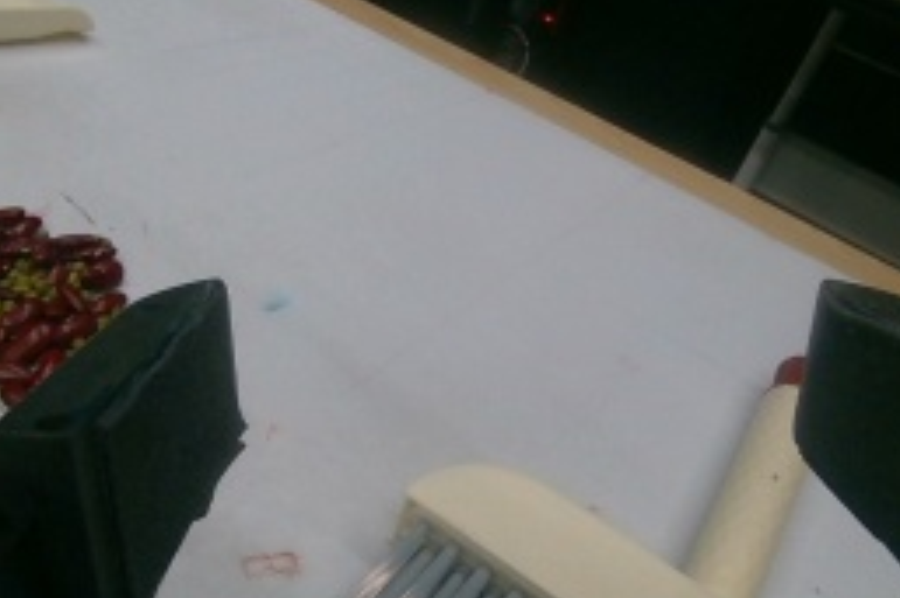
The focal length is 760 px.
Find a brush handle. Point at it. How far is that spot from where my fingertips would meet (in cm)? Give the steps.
Where the fingertips would meet: pixel (517, 344), depth ≈ 11.2 cm
Brush handle: pixel (740, 536), depth ≈ 23.8 cm
Forward = object depth − fingertip depth = 23.8 − 11.2 = 12.6 cm
Right of the fingertips ≈ 8.0 cm
Down from the fingertips ≈ 6.8 cm
Distance = √(forward² + right² + down²) = √(12.6² + 8.0² + 6.8²) = 16.4 cm
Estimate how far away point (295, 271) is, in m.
0.293
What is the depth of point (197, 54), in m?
0.426
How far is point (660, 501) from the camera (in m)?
0.250
